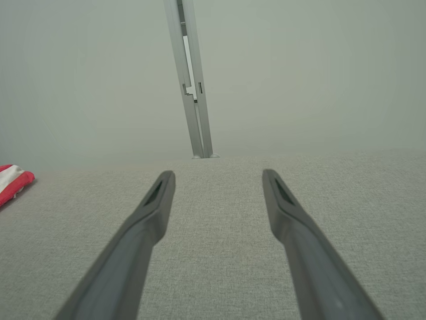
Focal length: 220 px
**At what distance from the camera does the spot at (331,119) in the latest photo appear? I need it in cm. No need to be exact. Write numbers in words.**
seventy-one centimetres

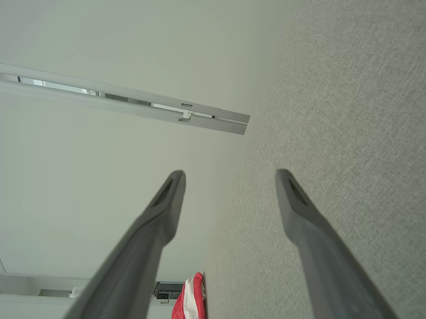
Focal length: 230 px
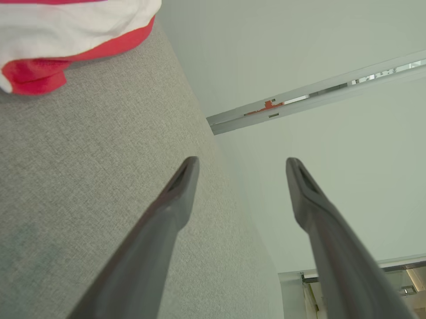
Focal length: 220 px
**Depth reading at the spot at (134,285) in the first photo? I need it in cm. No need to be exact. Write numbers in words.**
six centimetres

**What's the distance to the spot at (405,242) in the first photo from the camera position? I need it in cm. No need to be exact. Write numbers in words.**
twenty-four centimetres

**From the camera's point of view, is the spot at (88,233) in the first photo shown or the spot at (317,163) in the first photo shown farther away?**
the spot at (317,163) in the first photo shown

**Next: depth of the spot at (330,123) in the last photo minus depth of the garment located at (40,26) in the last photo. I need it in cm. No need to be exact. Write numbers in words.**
fifty-six centimetres

